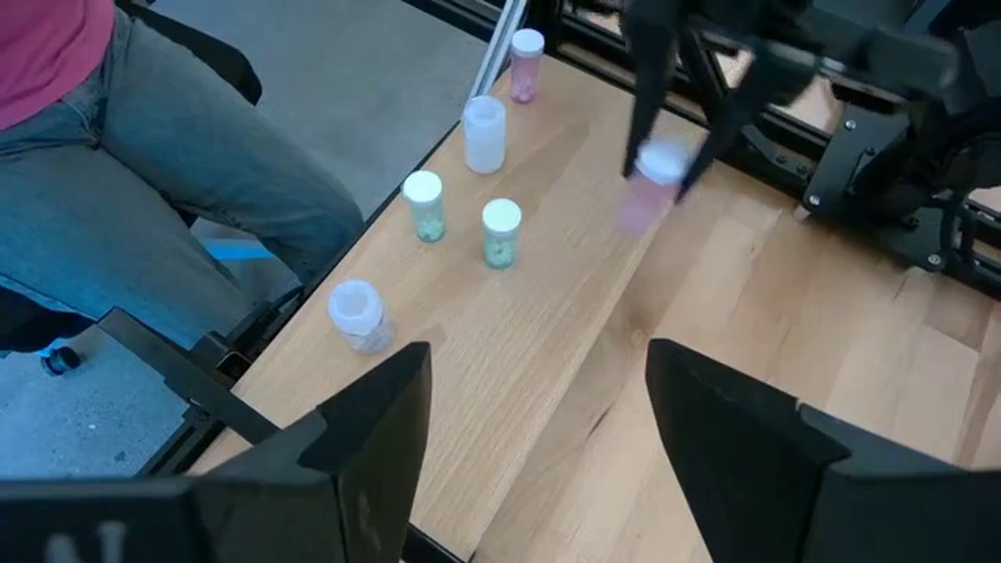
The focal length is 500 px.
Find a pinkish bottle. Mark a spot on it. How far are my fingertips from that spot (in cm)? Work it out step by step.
Where the fingertips would meet: at (553, 365), depth ~ 10.9 cm
Pinkish bottle: at (662, 161), depth ~ 25.5 cm
Ahead = object depth - fingertip depth = 25.5 - 10.9 = 14.6 cm
Right of the fingertips ~ 7.0 cm
Down from the fingertips ~ -7.8 cm
Distance = sqrt(ahead**2 + right**2 + down**2) = sqrt(14.6**2 + 7.0**2 + (-7.8)**2) = 18.0 cm
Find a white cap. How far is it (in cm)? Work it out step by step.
Pixel: (352, 305)
Opposite edges: (329, 308), (382, 308)
Apparent span = 382 - 329 = 53 px
True span ~ 3.2 cm
Depth = focal length * true span / apparent span = 500 * 3.2 / 53 = 30.2 cm
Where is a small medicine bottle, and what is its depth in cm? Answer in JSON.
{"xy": [423, 185], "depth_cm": 34.7}
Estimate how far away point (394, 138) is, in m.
1.539
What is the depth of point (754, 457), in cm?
7.1
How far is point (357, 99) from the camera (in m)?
1.602
